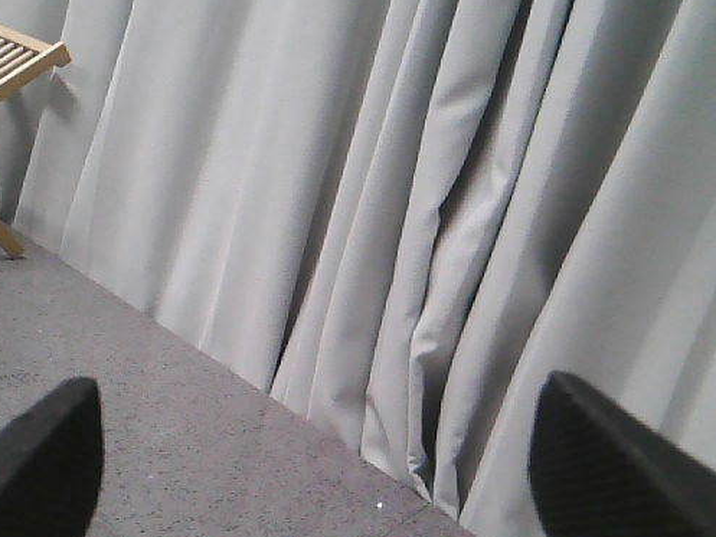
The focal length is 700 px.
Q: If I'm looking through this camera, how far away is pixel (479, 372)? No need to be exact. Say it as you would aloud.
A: sixty-one centimetres
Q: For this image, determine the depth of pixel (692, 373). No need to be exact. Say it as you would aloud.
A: fifty-seven centimetres
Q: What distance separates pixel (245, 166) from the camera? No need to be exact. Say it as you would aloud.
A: seventy-four centimetres
